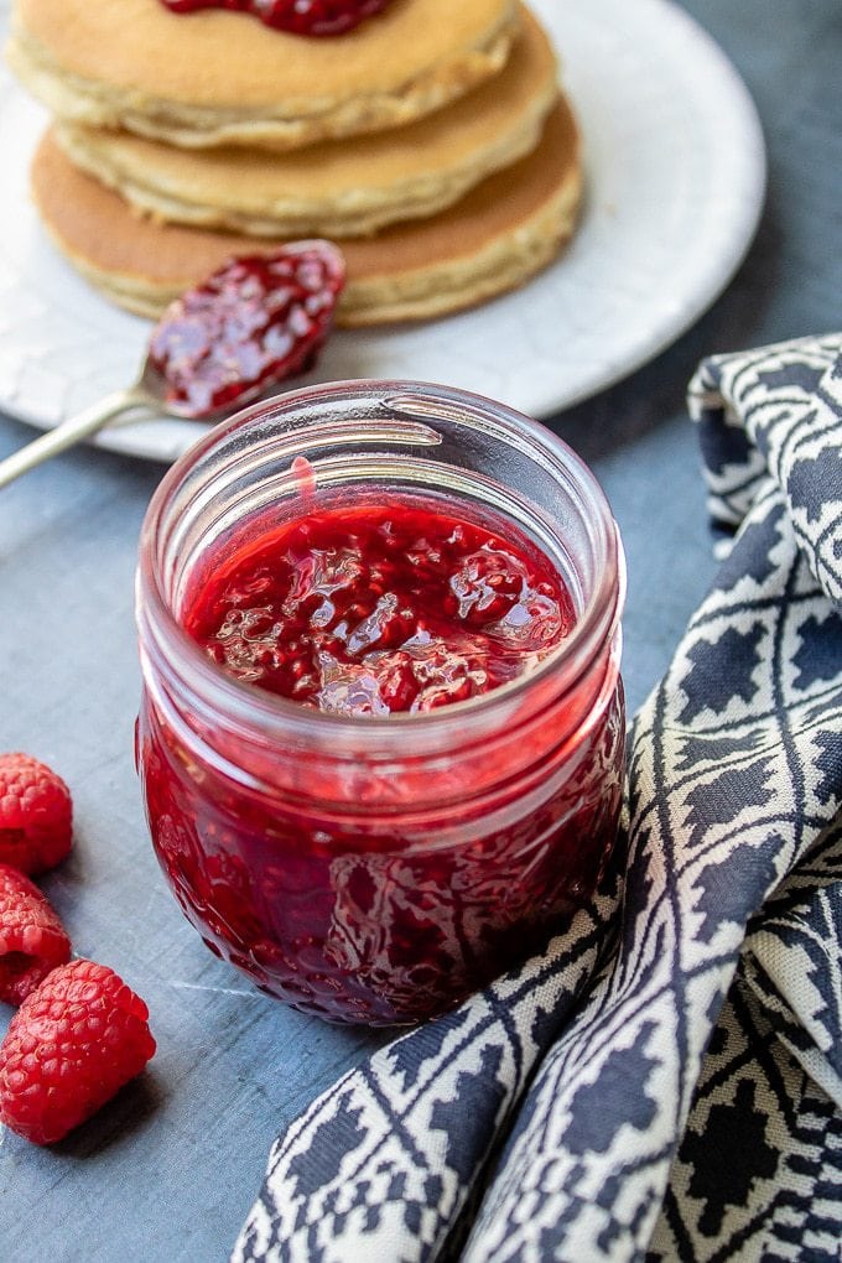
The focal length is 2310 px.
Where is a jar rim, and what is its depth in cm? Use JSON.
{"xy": [386, 727], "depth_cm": 30.0}
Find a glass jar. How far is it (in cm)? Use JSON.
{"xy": [390, 791], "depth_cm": 30.9}
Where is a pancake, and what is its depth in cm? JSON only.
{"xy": [373, 263], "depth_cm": 48.9}
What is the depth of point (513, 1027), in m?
0.334
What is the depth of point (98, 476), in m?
0.467
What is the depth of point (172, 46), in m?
0.485
